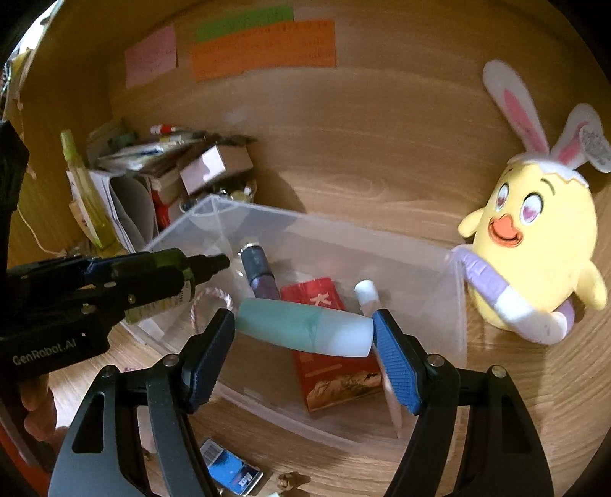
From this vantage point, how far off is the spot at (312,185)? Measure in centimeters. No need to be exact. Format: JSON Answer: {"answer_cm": 31}
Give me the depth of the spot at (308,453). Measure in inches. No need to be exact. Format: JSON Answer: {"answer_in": 5}
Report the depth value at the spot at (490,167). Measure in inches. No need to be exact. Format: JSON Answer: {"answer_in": 8}
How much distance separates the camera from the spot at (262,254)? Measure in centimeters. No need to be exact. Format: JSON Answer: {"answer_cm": 24}
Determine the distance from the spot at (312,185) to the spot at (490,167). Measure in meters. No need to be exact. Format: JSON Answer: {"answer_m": 0.24}
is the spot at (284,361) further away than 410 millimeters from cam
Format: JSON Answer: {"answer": false}
